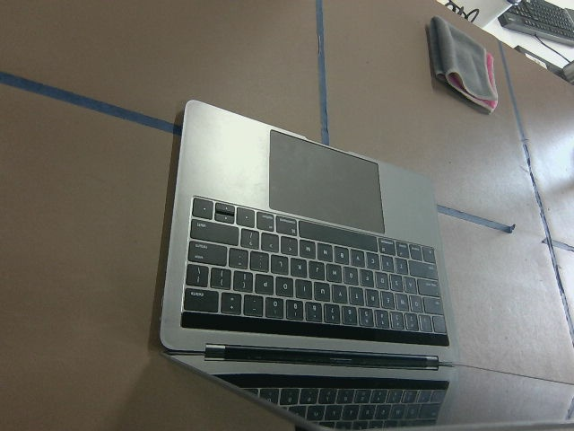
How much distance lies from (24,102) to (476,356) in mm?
490

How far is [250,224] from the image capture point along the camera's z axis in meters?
0.363

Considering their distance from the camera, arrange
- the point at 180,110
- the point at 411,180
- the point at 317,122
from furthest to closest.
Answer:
the point at 411,180 > the point at 317,122 > the point at 180,110

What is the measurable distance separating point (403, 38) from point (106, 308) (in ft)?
1.789

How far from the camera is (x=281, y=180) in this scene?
0.396 m

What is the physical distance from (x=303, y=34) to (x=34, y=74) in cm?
30.0

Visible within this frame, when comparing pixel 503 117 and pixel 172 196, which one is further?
pixel 503 117

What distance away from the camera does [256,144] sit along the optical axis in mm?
397

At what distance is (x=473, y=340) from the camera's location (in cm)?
46.3

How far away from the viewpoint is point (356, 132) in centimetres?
48.7

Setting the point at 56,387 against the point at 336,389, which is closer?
the point at 56,387

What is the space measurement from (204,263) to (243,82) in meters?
0.200

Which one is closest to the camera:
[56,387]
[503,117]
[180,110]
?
[56,387]

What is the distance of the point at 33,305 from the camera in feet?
0.880

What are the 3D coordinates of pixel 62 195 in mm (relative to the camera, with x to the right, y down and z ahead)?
(-162, -16, 300)

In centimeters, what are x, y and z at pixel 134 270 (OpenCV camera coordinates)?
(-11.3, 3.9, 30.7)

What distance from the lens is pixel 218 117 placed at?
15.17 inches

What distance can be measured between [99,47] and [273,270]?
0.242 m

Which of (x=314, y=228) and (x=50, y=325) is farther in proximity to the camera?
(x=314, y=228)

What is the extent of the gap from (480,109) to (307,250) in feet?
1.446

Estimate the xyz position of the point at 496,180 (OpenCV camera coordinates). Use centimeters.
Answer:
(30.3, -5.5, 60.5)

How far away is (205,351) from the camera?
1.005 feet

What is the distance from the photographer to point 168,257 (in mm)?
316
